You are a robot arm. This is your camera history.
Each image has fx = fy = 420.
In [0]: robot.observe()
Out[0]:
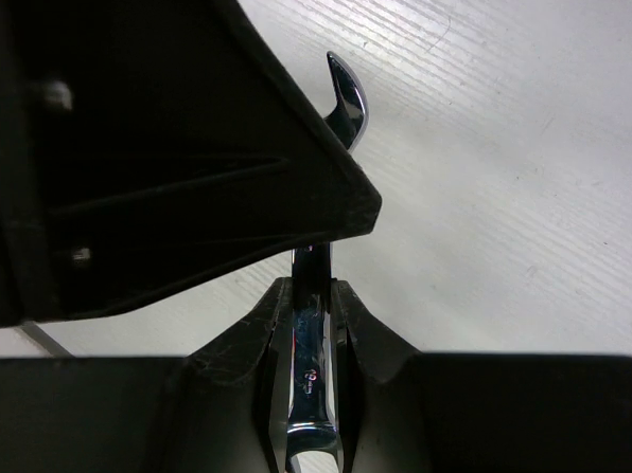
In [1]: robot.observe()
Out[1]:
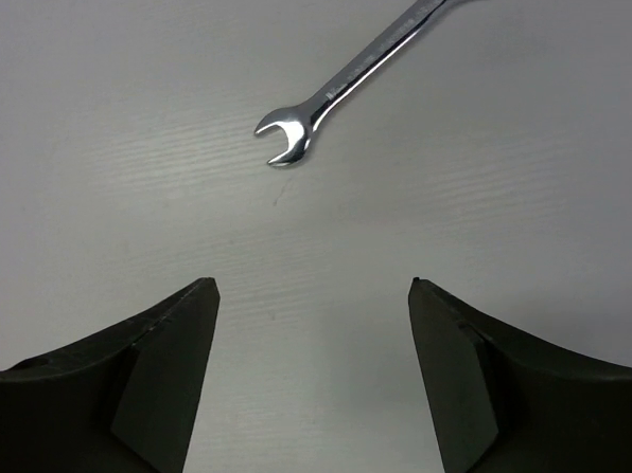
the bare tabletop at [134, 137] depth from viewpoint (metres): 0.260
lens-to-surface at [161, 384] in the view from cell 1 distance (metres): 0.099
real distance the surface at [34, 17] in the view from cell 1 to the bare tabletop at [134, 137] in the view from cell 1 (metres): 0.109
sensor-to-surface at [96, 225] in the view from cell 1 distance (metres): 0.265
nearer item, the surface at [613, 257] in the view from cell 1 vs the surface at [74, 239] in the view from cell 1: surface at [613, 257] in the view from cell 1
